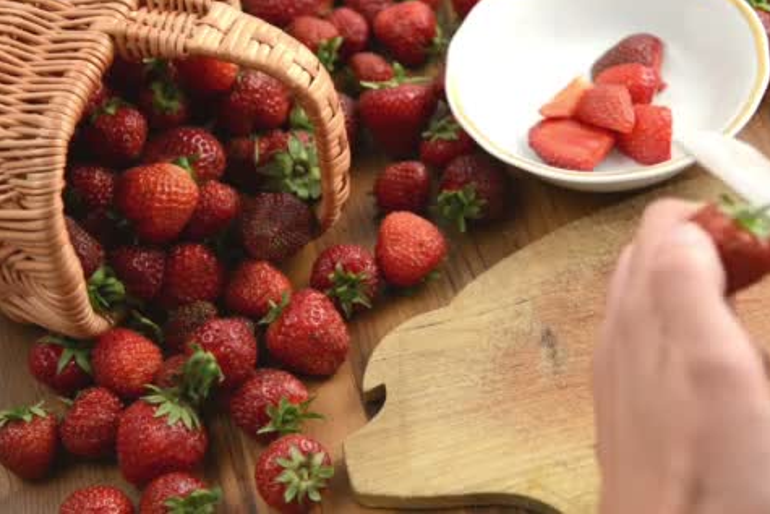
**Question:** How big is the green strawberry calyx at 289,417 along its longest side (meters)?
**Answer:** 0.028 m

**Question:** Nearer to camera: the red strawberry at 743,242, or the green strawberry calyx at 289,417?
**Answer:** The red strawberry

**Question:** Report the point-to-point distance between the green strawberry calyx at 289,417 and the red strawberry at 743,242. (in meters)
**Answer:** 0.268 m

